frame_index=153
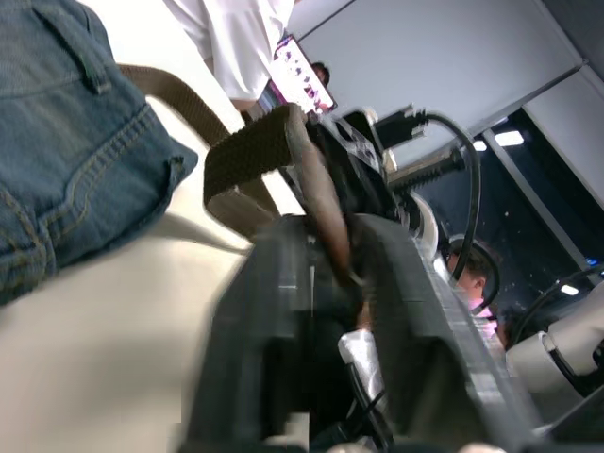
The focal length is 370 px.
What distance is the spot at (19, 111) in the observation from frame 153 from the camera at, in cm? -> 17 cm
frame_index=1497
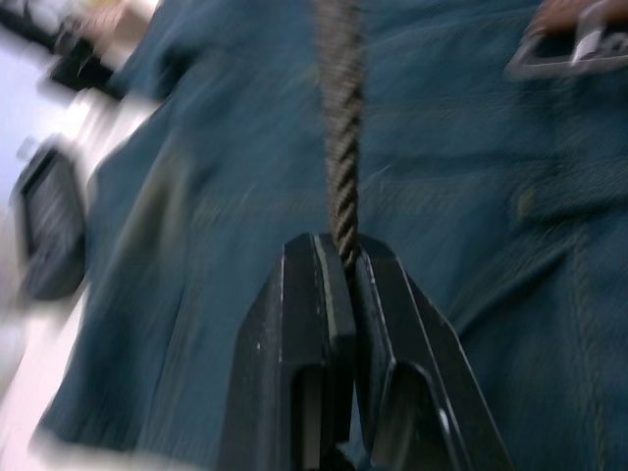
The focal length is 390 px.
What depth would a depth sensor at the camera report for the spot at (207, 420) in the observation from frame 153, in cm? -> 6 cm
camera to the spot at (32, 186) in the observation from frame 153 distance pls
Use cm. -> 15 cm
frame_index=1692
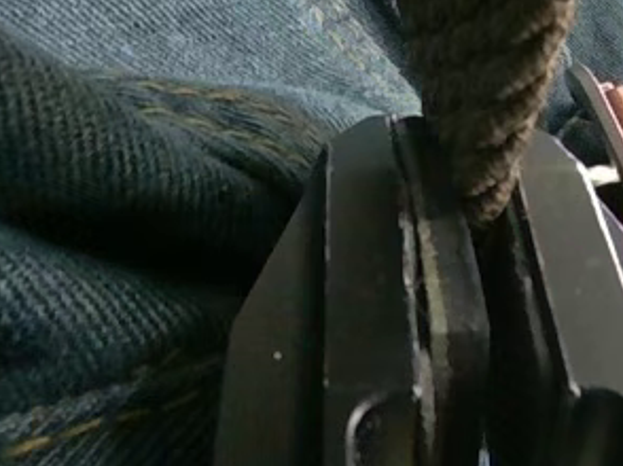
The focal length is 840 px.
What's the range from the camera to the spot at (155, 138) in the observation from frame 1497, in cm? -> 34 cm
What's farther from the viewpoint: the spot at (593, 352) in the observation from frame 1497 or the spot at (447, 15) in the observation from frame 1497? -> the spot at (447, 15) in the observation from frame 1497
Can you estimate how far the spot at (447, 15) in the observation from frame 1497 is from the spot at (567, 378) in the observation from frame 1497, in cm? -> 15 cm
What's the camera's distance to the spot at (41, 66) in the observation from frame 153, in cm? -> 20 cm
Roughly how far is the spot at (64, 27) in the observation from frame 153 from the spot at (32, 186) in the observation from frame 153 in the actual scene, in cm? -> 14 cm
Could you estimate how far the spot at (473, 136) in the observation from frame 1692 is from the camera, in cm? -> 7 cm
